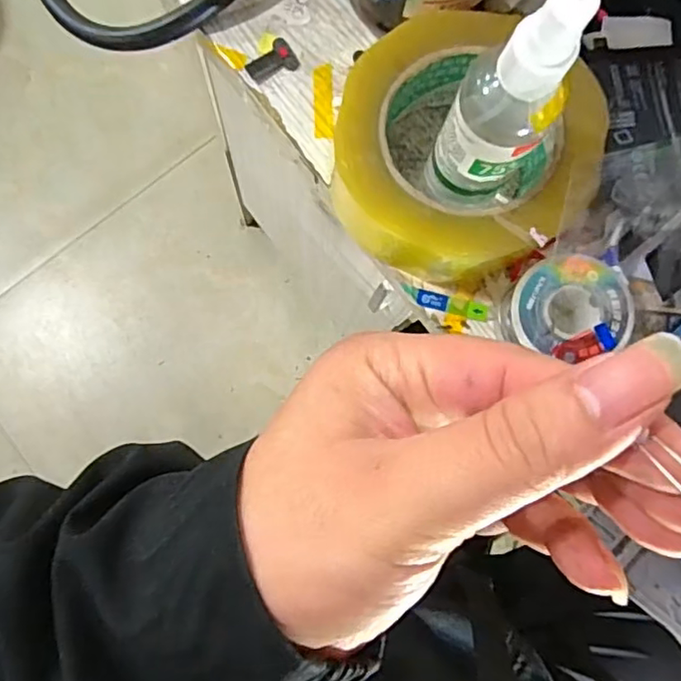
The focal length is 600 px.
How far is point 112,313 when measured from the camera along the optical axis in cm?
104.3

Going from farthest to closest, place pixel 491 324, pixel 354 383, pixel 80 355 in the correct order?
1. pixel 80 355
2. pixel 491 324
3. pixel 354 383

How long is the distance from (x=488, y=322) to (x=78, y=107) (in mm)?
1048

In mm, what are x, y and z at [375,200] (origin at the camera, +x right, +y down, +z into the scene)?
(14, -63, 273)

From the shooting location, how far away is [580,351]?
0.28m

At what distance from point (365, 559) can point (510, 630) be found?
0.40m

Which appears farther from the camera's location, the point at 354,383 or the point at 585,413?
the point at 354,383

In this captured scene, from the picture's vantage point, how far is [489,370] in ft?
0.49

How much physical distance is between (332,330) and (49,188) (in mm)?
586

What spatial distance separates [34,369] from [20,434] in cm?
11.6

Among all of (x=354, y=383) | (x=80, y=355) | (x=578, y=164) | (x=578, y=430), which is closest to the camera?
(x=578, y=430)

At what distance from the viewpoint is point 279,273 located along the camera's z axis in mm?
1049

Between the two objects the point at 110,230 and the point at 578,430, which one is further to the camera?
the point at 110,230

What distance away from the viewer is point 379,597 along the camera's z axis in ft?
0.44

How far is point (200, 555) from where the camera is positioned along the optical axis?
144 mm

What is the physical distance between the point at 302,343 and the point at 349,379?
2.937ft

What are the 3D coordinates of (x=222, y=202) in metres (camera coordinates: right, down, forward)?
(-0.219, -0.247, 1.060)

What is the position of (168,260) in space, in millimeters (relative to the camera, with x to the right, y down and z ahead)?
(-317, -142, 1052)

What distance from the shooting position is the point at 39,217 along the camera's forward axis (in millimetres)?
1062

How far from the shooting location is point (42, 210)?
3.489 ft

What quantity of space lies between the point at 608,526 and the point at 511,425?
0.674 ft

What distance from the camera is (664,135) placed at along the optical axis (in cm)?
30.0

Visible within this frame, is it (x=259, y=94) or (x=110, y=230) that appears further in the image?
(x=110, y=230)
